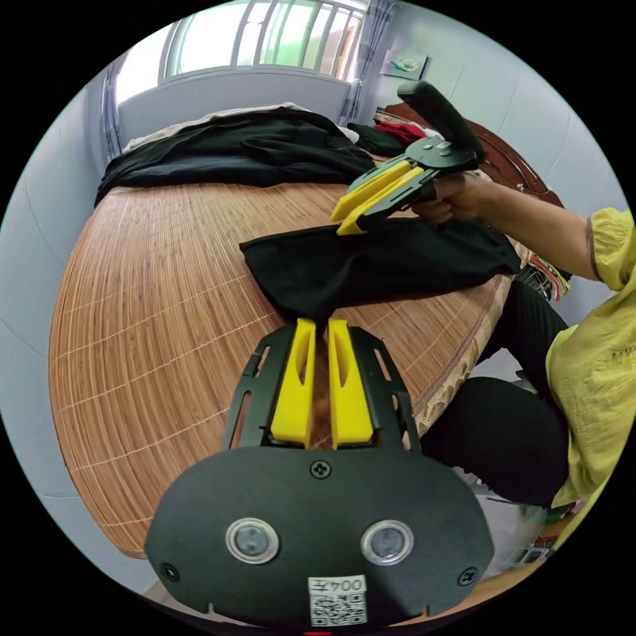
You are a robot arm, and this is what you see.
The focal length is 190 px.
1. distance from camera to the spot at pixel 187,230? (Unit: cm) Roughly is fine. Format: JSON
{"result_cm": 36}
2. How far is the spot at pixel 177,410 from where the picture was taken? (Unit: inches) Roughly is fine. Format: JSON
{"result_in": 8}
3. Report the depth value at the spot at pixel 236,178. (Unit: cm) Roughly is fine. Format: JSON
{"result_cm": 48}
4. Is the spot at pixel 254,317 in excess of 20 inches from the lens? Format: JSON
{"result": false}
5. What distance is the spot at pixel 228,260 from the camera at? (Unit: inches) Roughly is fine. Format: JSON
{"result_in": 13}
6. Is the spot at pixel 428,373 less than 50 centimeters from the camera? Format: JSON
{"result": true}
